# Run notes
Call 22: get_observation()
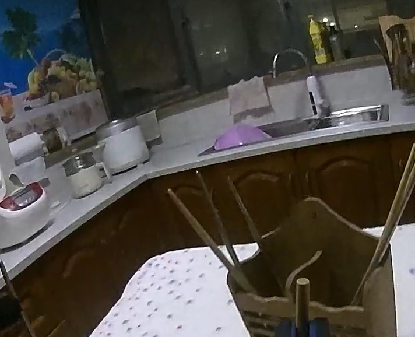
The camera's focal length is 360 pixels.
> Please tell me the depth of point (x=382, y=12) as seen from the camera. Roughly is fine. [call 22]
Approximately 1.6 meters
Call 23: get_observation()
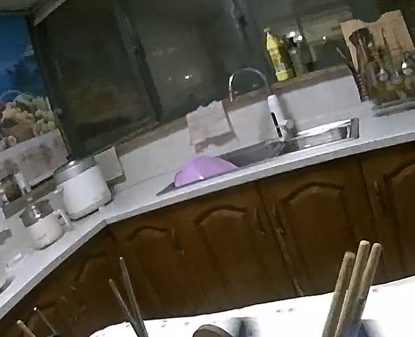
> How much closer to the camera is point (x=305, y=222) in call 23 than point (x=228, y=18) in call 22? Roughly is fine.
0.8 meters
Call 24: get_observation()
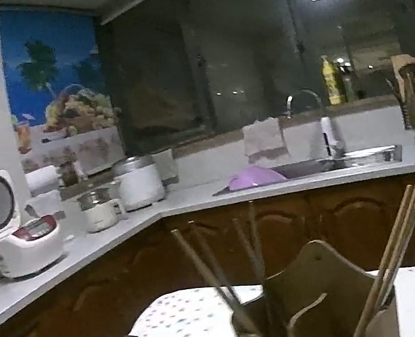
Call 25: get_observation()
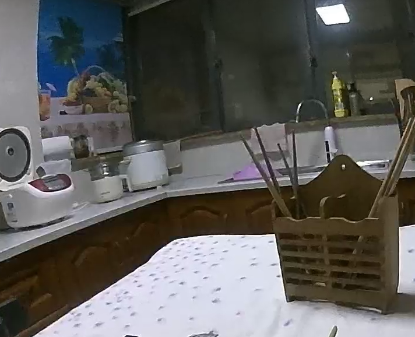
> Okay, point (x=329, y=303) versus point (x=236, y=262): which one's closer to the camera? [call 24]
Point (x=329, y=303)
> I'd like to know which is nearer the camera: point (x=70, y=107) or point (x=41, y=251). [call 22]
Point (x=41, y=251)
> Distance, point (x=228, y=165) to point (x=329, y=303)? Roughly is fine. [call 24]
Approximately 1.8 meters
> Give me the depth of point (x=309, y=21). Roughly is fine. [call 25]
Approximately 2.1 meters
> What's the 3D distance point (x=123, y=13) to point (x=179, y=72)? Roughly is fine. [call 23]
Approximately 0.6 meters
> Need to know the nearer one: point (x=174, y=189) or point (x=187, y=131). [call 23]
Point (x=174, y=189)
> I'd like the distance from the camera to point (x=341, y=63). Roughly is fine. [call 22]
Approximately 1.6 meters
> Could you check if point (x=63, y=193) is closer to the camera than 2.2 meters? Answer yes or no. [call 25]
Yes
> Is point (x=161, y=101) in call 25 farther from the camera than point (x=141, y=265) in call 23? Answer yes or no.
Yes
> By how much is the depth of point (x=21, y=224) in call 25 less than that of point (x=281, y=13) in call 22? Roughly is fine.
0.6 meters
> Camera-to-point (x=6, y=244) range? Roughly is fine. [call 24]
Approximately 1.2 meters
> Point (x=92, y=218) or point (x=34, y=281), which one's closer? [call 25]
Point (x=34, y=281)
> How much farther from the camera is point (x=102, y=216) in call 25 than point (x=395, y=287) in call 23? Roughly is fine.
1.0 meters
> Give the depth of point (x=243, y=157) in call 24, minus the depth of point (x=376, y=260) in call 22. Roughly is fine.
1.8 meters
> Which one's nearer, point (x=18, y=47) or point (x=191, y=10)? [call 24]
Point (x=18, y=47)
